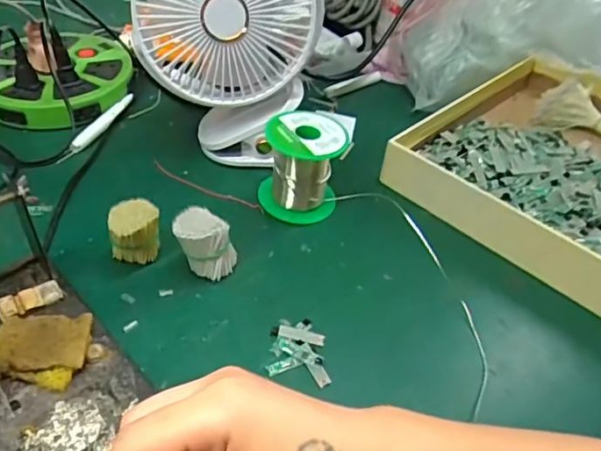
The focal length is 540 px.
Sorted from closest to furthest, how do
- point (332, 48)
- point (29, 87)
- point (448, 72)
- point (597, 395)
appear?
1. point (597, 395)
2. point (29, 87)
3. point (448, 72)
4. point (332, 48)

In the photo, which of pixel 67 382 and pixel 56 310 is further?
pixel 56 310

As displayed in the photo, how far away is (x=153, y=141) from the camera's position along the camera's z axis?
1.765ft

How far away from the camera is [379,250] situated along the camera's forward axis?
0.435 meters

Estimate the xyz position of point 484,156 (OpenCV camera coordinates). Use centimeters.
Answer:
(16.9, -6.3, 51.1)

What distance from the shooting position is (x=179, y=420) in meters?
0.213

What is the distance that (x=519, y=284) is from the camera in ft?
1.438

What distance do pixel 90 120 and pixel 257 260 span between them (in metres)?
0.255

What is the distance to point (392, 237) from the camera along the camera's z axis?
437 millimetres

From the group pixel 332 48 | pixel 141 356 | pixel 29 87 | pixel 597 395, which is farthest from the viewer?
pixel 332 48

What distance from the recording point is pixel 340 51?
69.0 centimetres

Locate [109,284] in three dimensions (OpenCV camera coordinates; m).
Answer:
(-0.144, 0.044, 0.401)

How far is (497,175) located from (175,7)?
313 mm

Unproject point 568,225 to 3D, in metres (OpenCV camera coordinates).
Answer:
(0.207, 0.000, 0.433)

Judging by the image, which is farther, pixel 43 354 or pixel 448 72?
pixel 448 72

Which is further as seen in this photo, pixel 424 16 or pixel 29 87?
pixel 424 16

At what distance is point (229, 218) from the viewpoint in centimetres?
45.6

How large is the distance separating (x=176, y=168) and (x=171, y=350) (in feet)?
0.658

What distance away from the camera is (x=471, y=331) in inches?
15.73

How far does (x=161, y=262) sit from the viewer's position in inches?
16.49

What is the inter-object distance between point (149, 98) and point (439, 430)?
47.1 centimetres

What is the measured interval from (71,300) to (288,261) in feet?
0.541

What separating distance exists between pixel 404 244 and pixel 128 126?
1.026 ft
